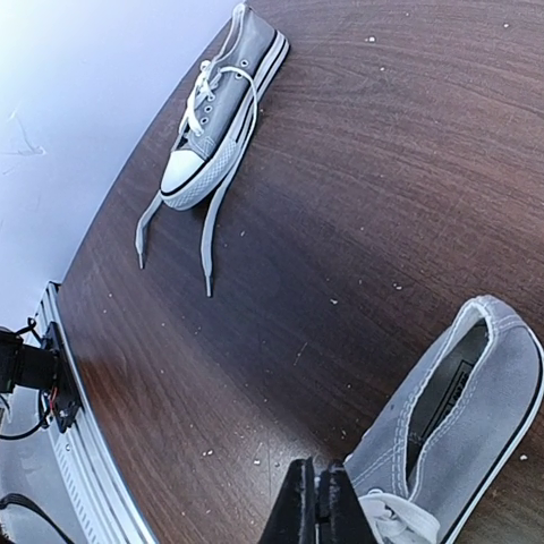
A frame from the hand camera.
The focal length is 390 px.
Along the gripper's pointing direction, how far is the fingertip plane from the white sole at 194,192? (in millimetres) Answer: 305 millimetres.
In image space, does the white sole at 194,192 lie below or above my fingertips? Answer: Above.
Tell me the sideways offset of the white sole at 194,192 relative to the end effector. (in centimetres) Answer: Left 12.0 centimetres.
